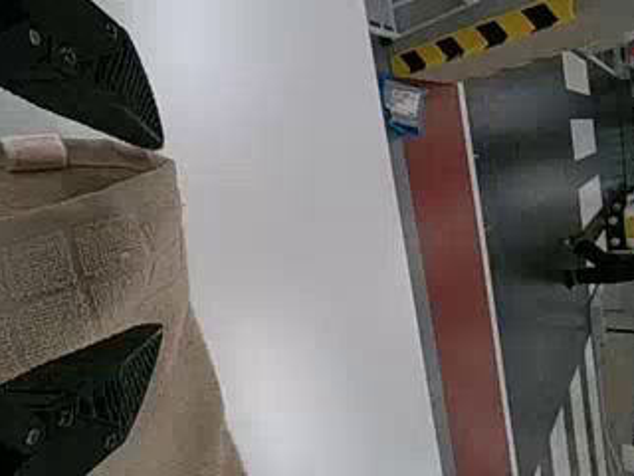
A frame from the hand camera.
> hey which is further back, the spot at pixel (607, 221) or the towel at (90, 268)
spot at pixel (607, 221)
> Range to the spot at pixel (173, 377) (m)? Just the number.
0.283
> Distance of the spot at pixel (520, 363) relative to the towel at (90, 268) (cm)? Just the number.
375.2
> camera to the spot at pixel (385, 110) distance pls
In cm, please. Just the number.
195.9
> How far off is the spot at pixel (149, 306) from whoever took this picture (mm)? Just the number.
274
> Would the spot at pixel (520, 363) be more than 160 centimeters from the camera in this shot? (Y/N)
Y
